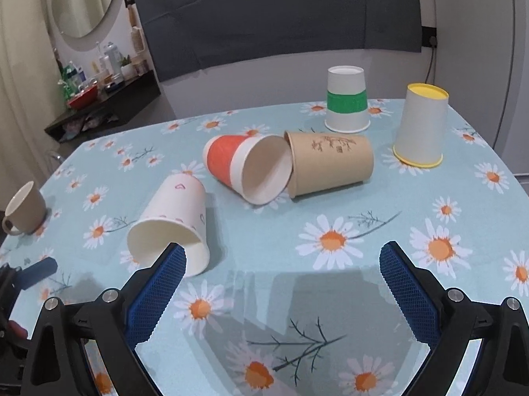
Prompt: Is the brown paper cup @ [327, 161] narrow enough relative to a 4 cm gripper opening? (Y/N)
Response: N

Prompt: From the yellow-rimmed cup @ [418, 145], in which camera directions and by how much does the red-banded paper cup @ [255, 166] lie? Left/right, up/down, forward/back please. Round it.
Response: 19 cm left, 3 cm down, 1 cm back

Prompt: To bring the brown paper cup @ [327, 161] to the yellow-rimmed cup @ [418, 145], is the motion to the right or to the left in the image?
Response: right

